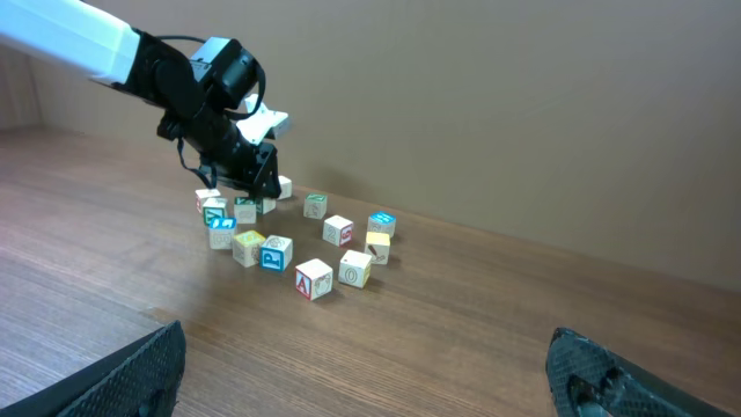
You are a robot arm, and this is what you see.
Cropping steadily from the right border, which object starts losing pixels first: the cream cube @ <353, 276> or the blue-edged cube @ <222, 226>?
the cream cube
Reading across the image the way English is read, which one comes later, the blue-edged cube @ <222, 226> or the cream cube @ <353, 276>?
the cream cube
